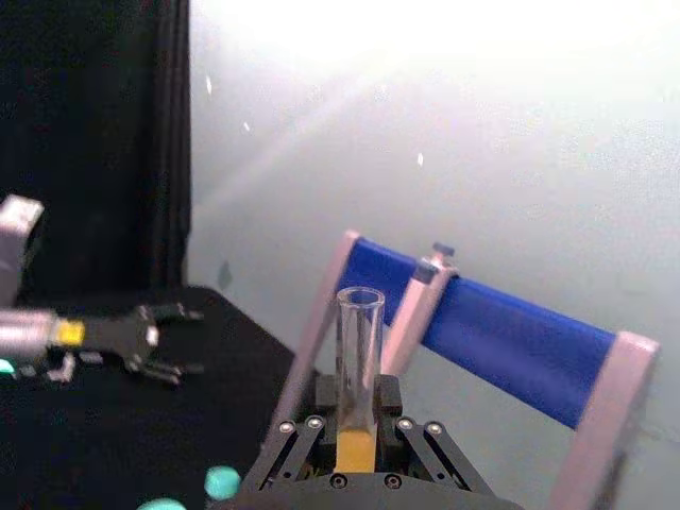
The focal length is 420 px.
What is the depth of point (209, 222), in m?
0.963
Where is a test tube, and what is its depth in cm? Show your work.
Location: (353, 388)
Edge pixels: (336, 379), (375, 380)
Apparent size = sqrt((375 - 336)**2 + (380 - 379)**2) = 39 px
True size ~ 1.3 cm
Distance = focal length * true size / apparent size = 420 * 1.3 / 39 = 14.0 cm
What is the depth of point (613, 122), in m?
0.353
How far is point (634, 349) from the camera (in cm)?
25.6
